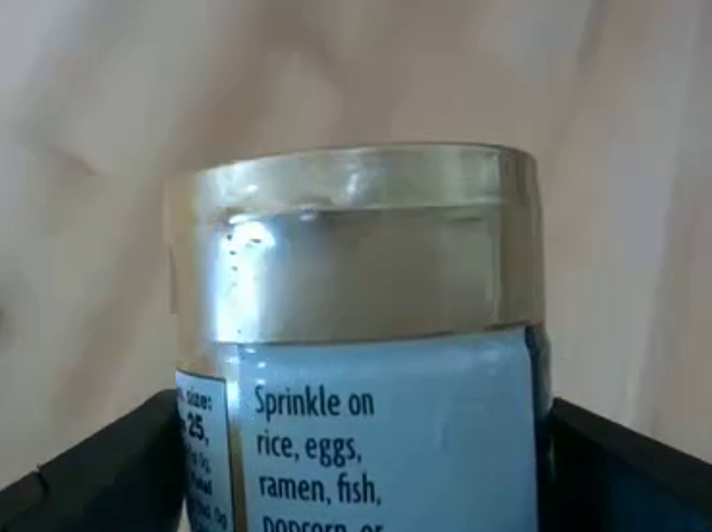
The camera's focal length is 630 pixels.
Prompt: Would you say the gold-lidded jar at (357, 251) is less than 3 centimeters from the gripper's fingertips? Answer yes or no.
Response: No

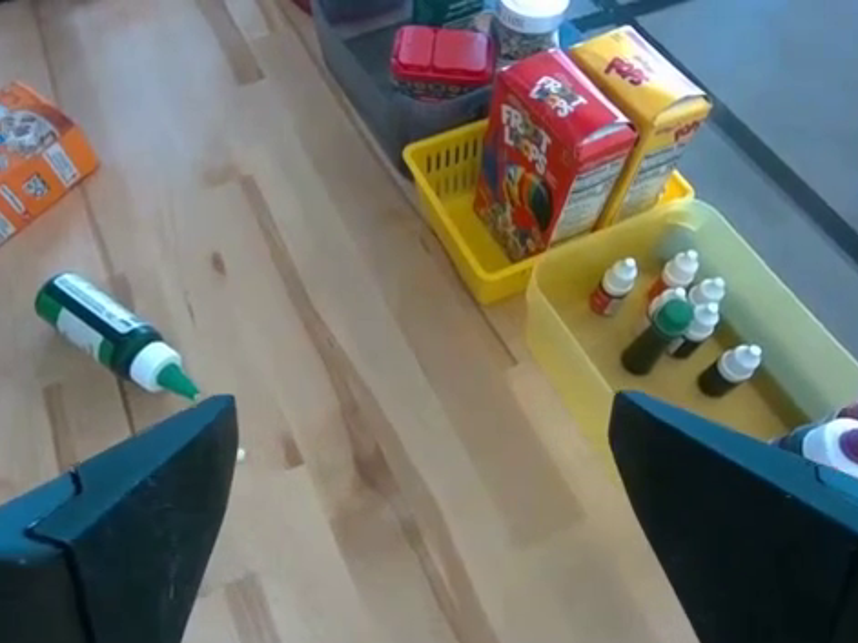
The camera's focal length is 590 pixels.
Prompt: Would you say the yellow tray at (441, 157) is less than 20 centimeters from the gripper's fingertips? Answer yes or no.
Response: No

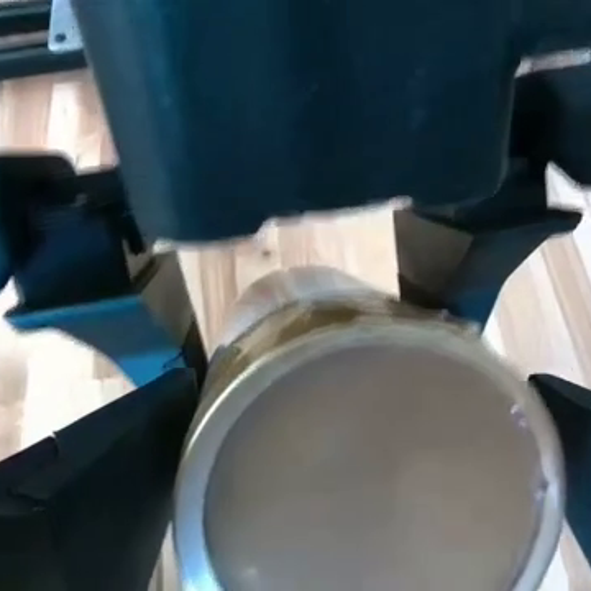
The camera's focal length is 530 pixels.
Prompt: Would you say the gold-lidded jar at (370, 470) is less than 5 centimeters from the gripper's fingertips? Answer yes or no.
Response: Yes

